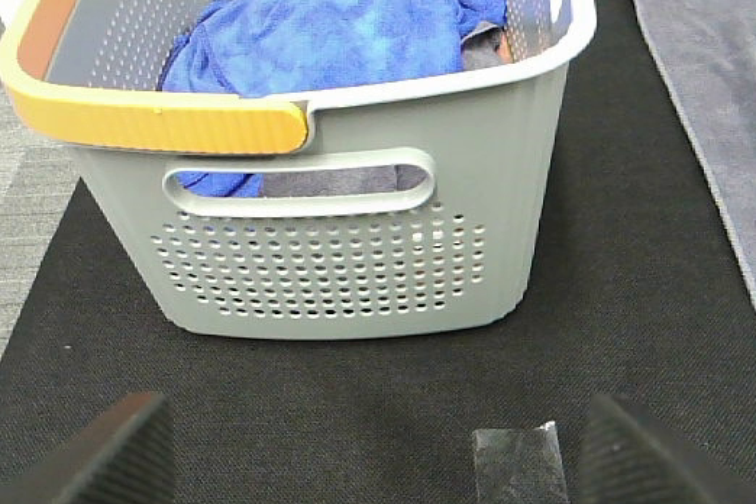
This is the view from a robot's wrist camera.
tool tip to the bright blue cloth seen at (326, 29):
41.3 cm
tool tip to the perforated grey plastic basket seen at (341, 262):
24.5 cm
